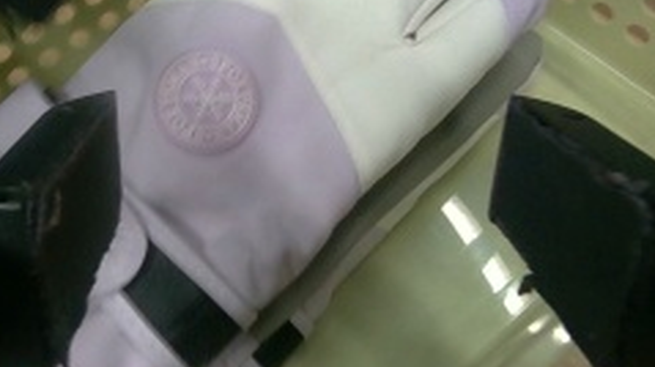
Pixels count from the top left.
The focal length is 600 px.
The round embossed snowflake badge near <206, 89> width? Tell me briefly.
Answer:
About 2.8 centimeters.
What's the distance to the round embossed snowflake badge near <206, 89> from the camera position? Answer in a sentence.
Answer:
That's 16.7 centimeters.
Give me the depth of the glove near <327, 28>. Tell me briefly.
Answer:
17.4 centimeters.
